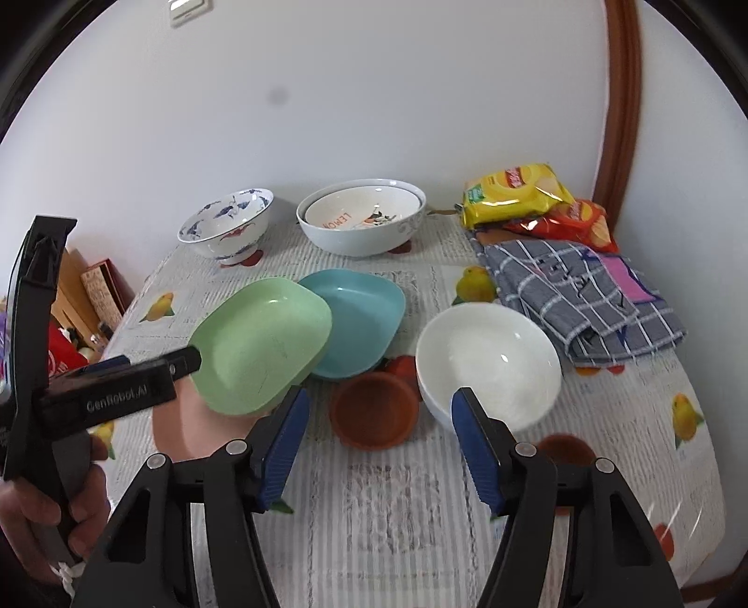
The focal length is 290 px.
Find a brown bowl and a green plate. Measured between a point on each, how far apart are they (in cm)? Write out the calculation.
Brown bowl: at (372, 408), depth ≈ 23.7 cm
Green plate: at (263, 340), depth ≈ 27.2 cm
Offset in the image plane ≈ 12.3 cm
Depth offset = 27.2 − 23.7 = 3.5 cm
Distance = √(offset in the image plane² + depth offset²) = √(12.3² + 3.5²) = 12.8 cm
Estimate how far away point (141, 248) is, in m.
0.535
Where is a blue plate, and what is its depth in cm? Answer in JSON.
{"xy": [367, 305], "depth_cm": 33.1}
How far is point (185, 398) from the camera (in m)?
0.258
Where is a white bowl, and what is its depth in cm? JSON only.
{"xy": [481, 347], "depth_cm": 25.4}
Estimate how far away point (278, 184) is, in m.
0.481
